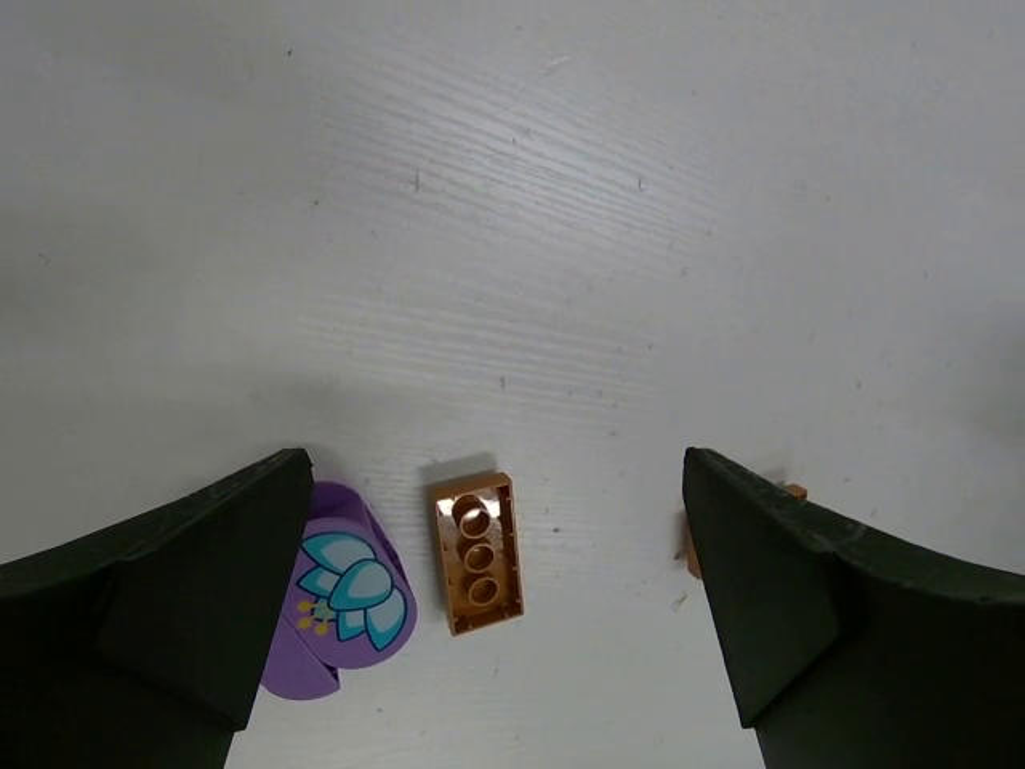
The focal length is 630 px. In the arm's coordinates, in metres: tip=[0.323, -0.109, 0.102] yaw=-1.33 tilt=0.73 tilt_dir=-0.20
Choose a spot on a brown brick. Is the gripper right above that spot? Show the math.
Brown brick: at (476, 550)
Going straight down, the gripper lands at: (413, 382)
Offset right in the image ~ 0.023 m
Offset up in the image ~ -0.071 m
Image right, in the arm's axes = (cos(yaw), sin(yaw)) = (cos(-1.33), sin(-1.33)) = (0.238, -0.971)
Image up, in the arm's axes = (-sin(yaw), cos(yaw)) = (0.971, 0.238)
Move = offset right * image right + offset up * image up = 0.023 * (0.238, -0.971) + (-0.071) * (0.971, 0.238) = (-0.063, -0.039) m
New position = tip + move = (0.323, -0.109) + (-0.063, -0.039) = (0.260, -0.148) m
Length of the move = sqrt((-0.063)**2 + (-0.039)**2) = 0.074 m
Lined up (within 0.02 m)? 0.074 >= 0.02, so no
